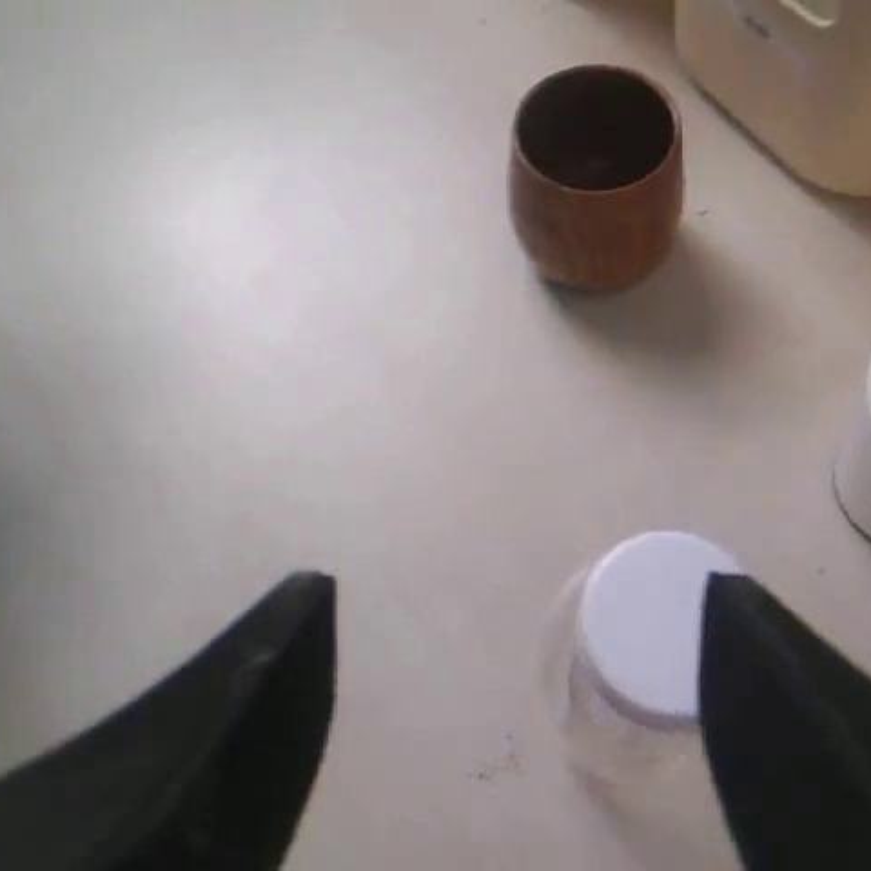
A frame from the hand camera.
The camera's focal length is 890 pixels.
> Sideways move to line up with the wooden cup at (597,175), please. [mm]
Right by 35 millimeters.
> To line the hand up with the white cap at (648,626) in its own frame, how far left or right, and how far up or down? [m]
Right by 0.027 meters; down by 0.040 meters.
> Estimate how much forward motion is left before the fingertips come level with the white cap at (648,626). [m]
0.060 meters.
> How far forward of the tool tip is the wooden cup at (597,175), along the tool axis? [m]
0.308 meters.
